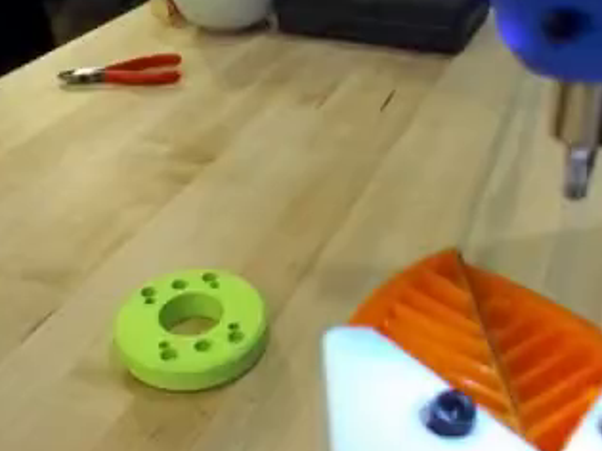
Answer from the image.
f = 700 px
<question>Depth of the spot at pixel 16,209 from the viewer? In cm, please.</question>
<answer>approx. 54.5 centimetres</answer>
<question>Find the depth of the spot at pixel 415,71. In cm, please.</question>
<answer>approx. 75.5 centimetres</answer>
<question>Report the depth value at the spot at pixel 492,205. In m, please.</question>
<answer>approx. 0.530 metres</answer>
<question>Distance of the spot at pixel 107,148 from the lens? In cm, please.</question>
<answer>approx. 62.8 centimetres</answer>
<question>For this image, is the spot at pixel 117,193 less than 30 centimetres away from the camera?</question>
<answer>no</answer>
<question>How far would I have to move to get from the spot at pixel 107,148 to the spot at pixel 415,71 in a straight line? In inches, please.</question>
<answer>approx. 13.3 inches</answer>
